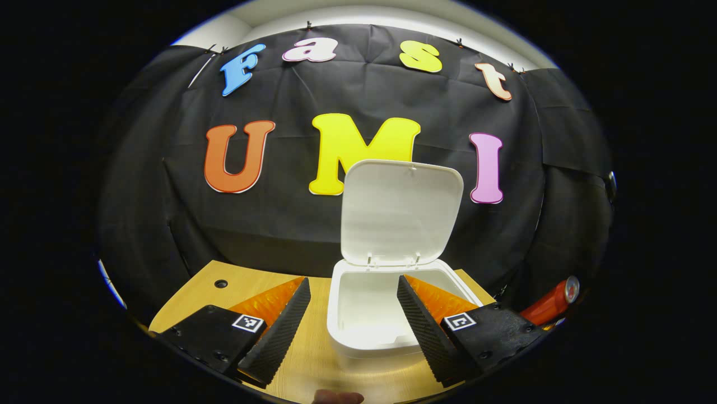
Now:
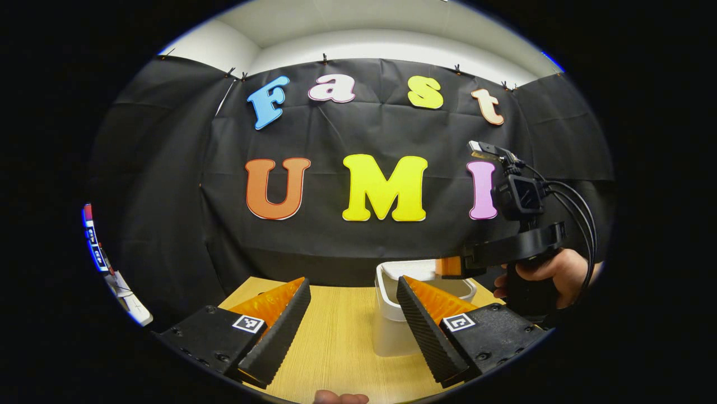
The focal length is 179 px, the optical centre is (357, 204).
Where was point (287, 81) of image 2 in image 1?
[263, 47]
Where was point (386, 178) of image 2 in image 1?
[367, 143]
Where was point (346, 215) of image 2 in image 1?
[314, 188]
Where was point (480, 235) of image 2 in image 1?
[481, 223]
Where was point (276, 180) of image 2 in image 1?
[236, 147]
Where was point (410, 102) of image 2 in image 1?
[402, 63]
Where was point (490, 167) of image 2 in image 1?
[497, 143]
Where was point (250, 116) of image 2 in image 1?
[220, 84]
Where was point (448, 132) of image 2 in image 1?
[447, 98]
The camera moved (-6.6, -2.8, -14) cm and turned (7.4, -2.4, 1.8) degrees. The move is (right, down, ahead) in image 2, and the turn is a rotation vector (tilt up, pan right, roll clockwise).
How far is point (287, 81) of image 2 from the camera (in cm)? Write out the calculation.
Same point in image 1: (263, 47)
Lens distortion: too large to triangulate
Estimated depth ≈ 64.9 cm
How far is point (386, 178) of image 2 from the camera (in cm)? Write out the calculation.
Same point in image 1: (367, 143)
Lens distortion: too large to triangulate
Estimated depth ≈ 65.7 cm
